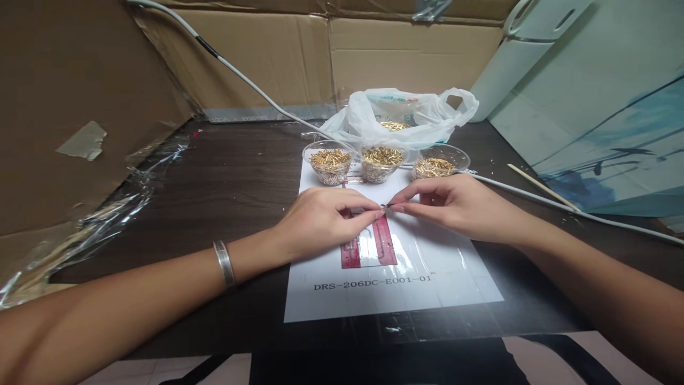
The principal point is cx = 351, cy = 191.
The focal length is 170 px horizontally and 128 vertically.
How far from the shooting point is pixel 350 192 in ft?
0.595

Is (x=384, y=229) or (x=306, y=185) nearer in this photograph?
(x=384, y=229)

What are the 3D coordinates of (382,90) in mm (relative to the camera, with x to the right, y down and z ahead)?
(56, -245, 307)

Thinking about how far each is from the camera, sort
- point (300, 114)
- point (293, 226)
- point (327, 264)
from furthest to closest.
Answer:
point (300, 114), point (327, 264), point (293, 226)

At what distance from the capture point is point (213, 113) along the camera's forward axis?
0.318 metres

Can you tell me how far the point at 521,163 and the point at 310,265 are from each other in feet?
1.338

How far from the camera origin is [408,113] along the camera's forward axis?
35.9 cm

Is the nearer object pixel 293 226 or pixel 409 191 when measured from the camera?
pixel 293 226

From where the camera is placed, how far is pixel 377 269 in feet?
0.584

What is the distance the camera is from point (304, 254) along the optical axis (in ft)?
0.482

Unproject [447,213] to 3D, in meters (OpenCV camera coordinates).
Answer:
(0.085, 0.026, 0.149)

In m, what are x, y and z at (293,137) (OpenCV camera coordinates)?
(-0.110, -0.136, 0.319)

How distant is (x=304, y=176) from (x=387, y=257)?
18.5 centimetres

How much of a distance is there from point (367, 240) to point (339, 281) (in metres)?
0.061

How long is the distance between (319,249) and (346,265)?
0.052 metres

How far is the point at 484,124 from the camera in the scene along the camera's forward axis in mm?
386

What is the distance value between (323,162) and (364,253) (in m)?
0.154

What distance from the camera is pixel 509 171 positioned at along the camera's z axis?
28.5 centimetres

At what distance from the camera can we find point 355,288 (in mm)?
166

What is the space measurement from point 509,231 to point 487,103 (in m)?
0.382

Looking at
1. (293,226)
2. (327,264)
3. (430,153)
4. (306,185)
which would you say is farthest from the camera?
(430,153)

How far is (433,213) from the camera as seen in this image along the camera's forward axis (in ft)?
0.513
